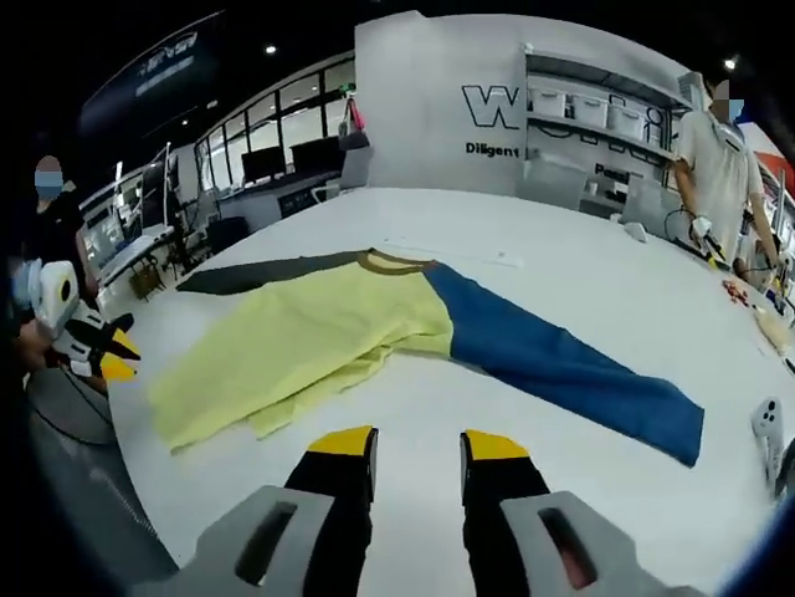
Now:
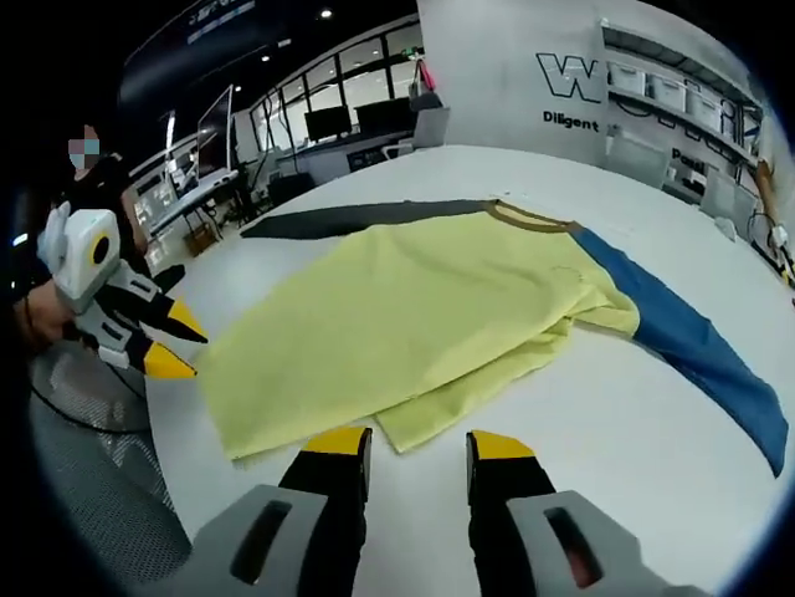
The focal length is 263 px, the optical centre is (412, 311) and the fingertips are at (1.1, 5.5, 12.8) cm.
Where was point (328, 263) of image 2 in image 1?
[233, 317]
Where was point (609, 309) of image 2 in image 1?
[421, 336]
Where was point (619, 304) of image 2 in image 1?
[438, 330]
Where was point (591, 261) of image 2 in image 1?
[433, 295]
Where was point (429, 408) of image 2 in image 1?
[275, 411]
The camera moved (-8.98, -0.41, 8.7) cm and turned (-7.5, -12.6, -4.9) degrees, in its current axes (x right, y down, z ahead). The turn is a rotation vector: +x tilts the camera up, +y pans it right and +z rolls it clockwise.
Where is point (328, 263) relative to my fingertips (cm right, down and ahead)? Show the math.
In image 1: (233, 317)
Lens distortion: too large to triangulate
Estimated depth ≈ 28.0 cm
Right of the camera ≈ -9.4 cm
Down from the camera ≈ -5.4 cm
Offset = (right, down, depth) - fingertips = (-9.4, -5.4, 28.0) - (1.1, 5.5, 12.8) = (-10.5, -10.9, 15.2) cm
Would the fingertips close on that exact spot? no
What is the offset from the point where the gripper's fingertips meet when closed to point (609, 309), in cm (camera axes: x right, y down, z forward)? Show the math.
In image 1: (421, 336)
Lens distortion: too large to triangulate
Estimated depth ≈ 16.3 cm
Right of the camera ≈ 15.3 cm
Down from the camera ≈ -0.2 cm
Offset = (right, down, depth) - fingertips = (15.3, -0.2, 16.3) - (1.1, 5.5, 12.8) = (14.2, -5.7, 3.5) cm
Would the fingertips close on that exact spot? no
